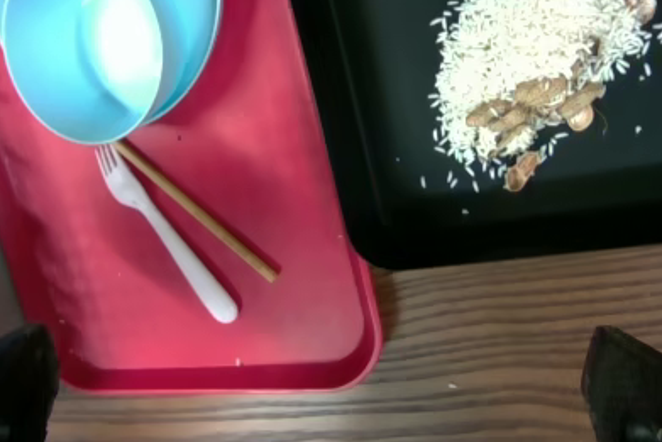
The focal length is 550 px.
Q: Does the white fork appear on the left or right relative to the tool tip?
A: Left
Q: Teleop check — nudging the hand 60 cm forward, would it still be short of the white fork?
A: No
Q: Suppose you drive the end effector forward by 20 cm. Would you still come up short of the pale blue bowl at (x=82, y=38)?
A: Yes
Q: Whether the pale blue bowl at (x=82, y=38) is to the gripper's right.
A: No
